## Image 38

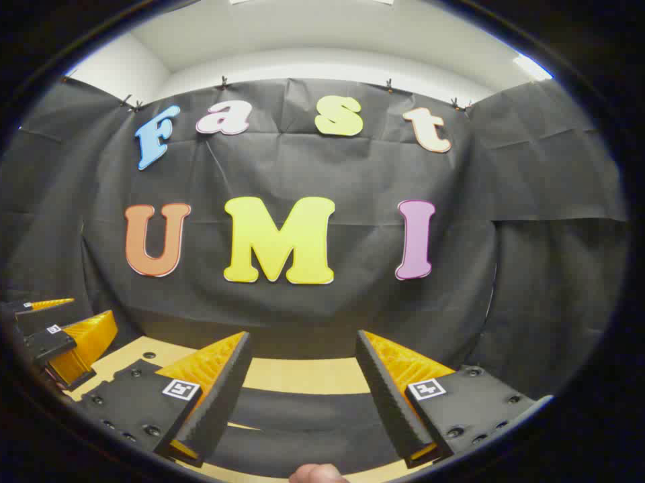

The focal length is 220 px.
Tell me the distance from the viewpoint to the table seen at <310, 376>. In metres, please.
0.584 metres
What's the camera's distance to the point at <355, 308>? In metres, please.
0.736 metres
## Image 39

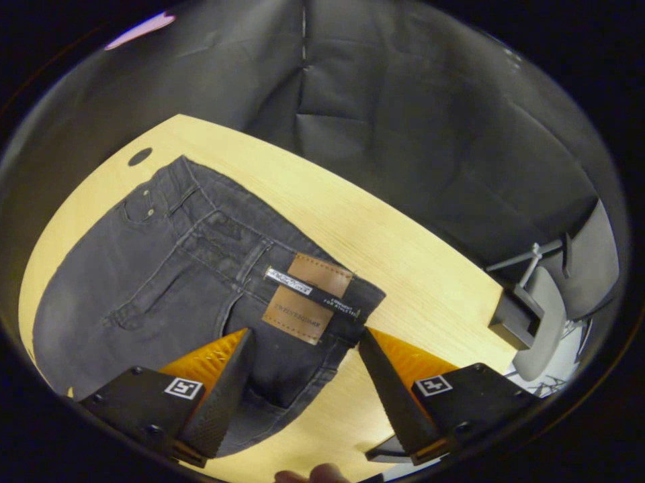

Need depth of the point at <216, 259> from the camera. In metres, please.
0.148 metres
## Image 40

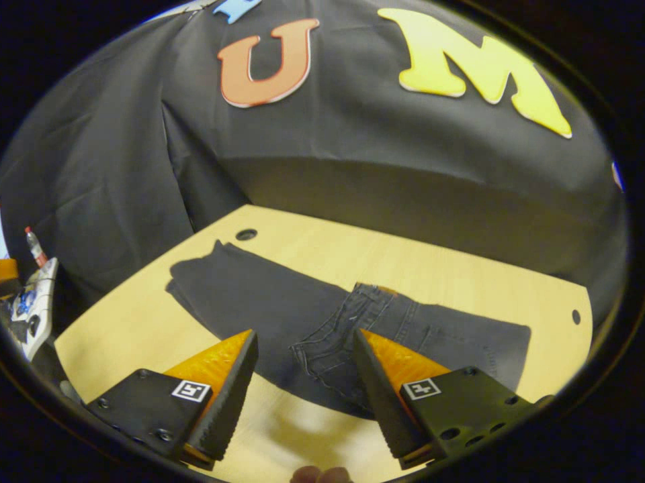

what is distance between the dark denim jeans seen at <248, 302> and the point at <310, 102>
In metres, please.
0.469 metres
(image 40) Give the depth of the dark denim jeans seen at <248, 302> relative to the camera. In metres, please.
0.317 metres
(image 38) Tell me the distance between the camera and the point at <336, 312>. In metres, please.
0.723 metres
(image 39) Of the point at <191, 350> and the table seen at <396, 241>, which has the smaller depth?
The point at <191, 350>
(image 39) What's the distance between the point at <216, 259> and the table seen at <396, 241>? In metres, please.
0.149 metres
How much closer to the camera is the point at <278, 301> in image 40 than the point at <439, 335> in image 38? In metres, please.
0.423 metres
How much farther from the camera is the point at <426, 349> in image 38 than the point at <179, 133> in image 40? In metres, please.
0.157 metres
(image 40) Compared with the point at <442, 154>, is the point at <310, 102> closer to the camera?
No
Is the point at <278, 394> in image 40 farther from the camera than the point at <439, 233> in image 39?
No
